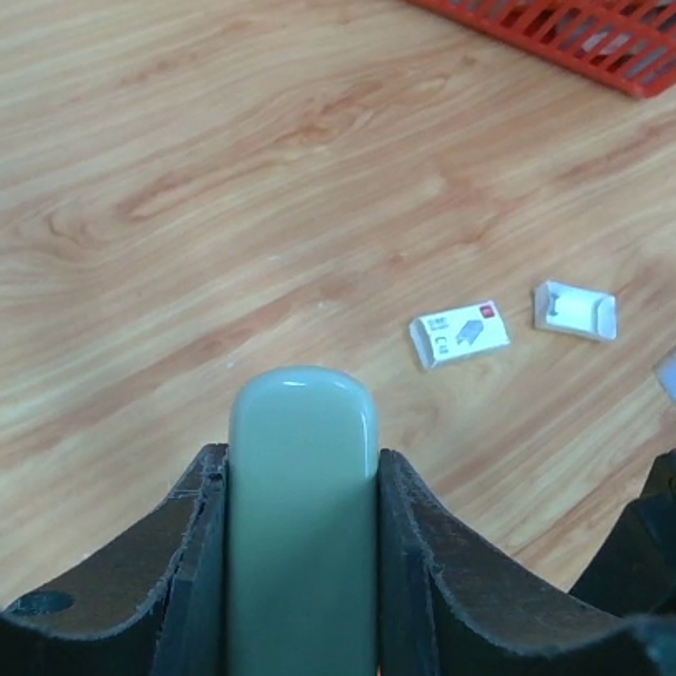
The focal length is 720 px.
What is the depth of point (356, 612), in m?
0.122
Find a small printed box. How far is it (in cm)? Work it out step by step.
Position in the image: (459, 333)
Edge pixels: (416, 345), (500, 320)
Apparent size = √((500 - 416)² + (345 - 320)²) = 88 px
Real size ≈ 5.6 cm
Depth = focal length × real size / apparent size = 720 × 5.6 / 88 = 45.8 cm
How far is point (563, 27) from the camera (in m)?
0.512
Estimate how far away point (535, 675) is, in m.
0.045
